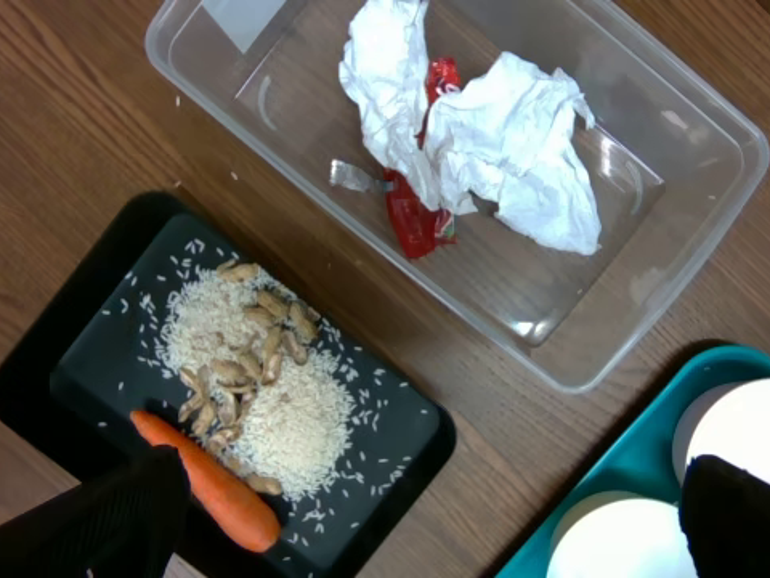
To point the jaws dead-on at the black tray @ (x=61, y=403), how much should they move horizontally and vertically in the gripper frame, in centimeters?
left: 27.0 and down: 16.5
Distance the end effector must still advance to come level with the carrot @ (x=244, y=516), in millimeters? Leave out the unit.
182
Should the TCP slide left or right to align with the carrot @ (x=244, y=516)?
left
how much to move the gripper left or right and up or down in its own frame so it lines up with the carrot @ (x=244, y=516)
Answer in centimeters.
left: 13.2 and down: 22.5
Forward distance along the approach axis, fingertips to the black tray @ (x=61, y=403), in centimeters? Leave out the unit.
22.7
